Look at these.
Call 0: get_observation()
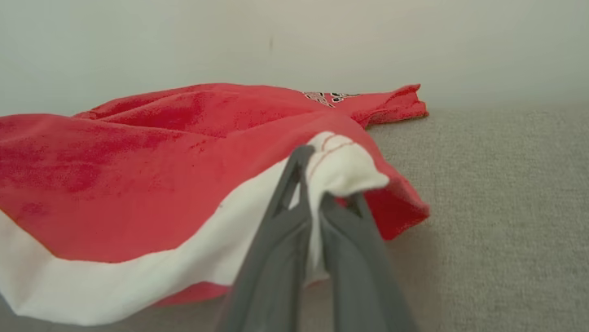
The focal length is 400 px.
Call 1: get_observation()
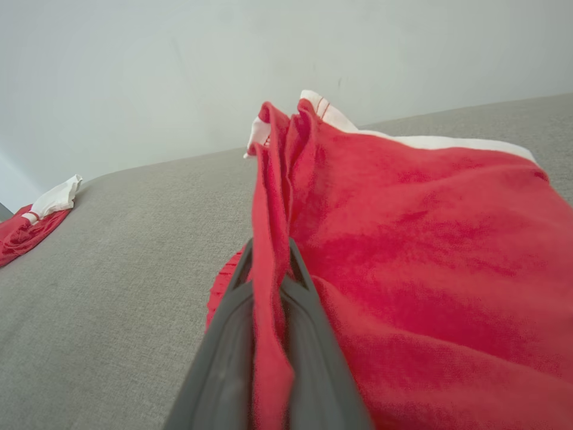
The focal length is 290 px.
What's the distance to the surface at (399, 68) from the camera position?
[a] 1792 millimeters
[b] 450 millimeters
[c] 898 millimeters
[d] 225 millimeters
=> b
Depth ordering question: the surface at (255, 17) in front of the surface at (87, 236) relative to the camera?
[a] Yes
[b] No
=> b
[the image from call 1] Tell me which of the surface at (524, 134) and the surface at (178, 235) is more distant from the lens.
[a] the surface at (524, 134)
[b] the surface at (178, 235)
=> b
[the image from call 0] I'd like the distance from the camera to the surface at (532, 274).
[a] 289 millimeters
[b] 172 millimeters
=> b
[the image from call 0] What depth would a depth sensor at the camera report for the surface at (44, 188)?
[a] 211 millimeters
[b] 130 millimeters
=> a
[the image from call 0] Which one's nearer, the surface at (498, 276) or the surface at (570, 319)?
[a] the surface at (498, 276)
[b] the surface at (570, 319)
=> b
